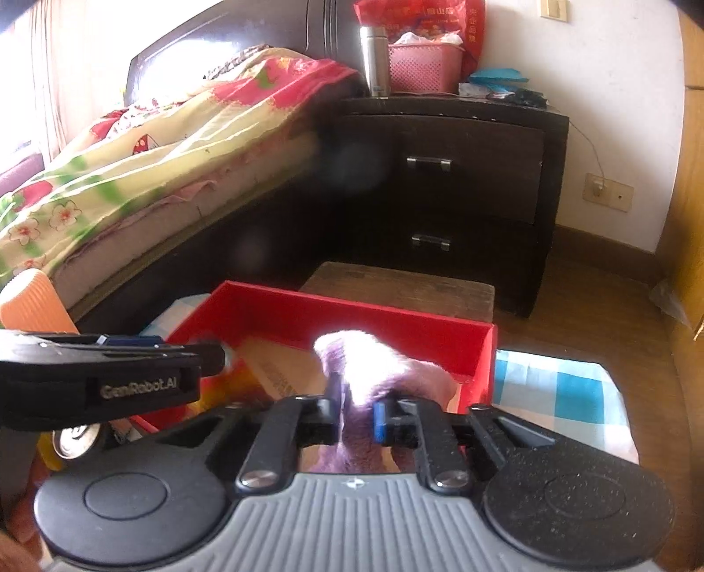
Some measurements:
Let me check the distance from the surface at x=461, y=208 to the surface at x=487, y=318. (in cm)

Looks like 33cm.

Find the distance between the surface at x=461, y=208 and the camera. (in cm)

Maybe 63cm.

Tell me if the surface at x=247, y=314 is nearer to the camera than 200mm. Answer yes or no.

No

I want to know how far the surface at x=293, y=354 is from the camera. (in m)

Around 0.33m.

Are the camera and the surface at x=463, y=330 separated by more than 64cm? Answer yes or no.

No

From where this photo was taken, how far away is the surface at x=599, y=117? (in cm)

I'd estimate 62cm.

